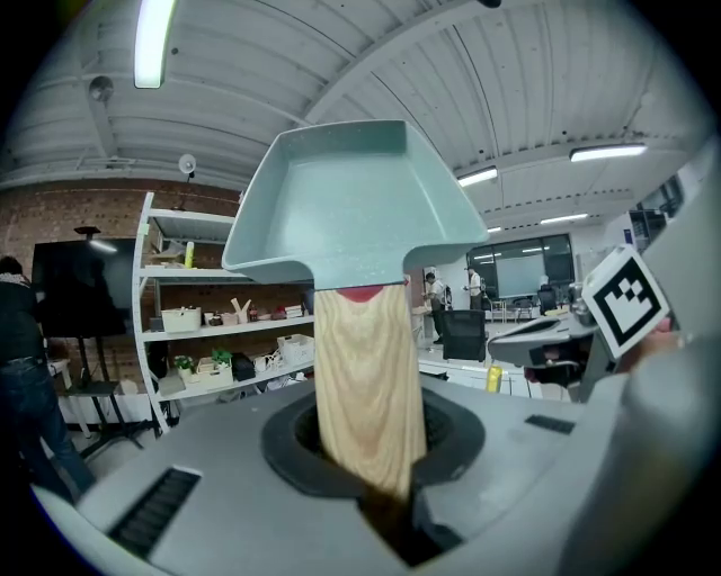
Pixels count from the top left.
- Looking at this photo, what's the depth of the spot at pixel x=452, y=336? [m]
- 1.794 m
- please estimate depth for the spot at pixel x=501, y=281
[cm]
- 456.3 cm
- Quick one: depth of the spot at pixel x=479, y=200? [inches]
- 109.6 in
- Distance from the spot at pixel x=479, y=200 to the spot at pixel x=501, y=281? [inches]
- 125.5 in
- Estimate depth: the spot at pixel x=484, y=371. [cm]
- 68.9 cm
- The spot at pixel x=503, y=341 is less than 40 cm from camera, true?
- yes
